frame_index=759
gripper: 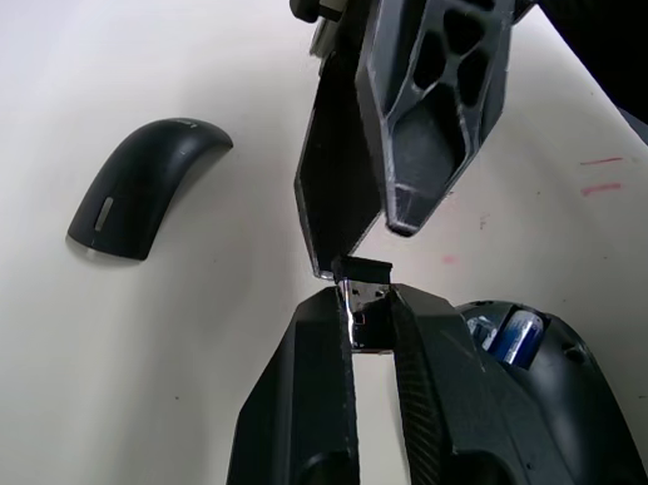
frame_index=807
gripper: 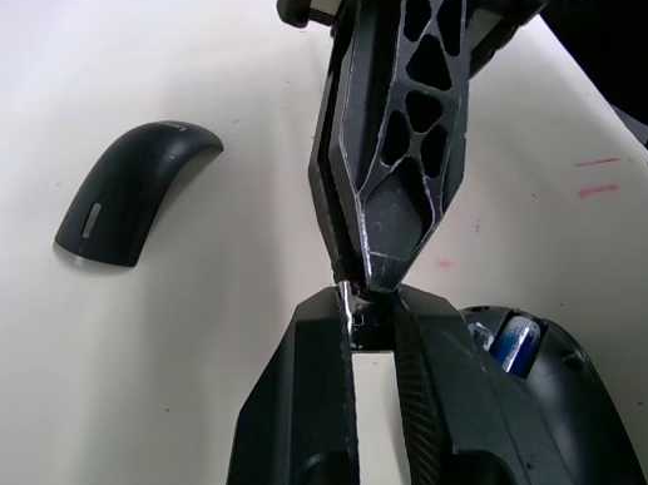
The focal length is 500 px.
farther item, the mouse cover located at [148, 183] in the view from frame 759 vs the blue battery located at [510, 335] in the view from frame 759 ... The mouse cover
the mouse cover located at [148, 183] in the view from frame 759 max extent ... 96 mm
